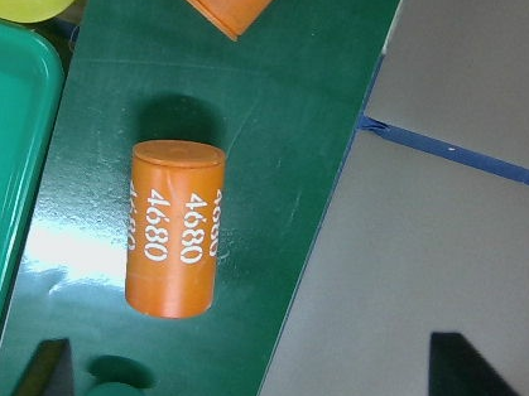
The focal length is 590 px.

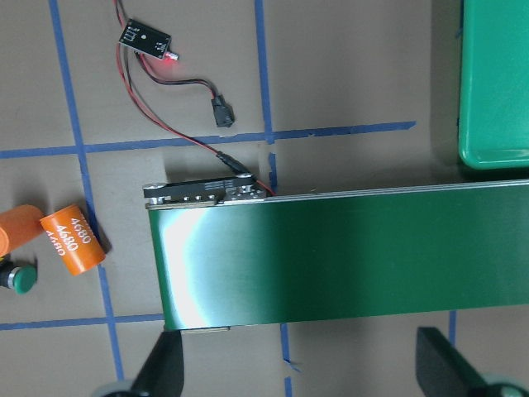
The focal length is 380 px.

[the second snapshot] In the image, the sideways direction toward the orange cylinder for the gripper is left.
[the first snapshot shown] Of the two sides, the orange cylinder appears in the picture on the left.
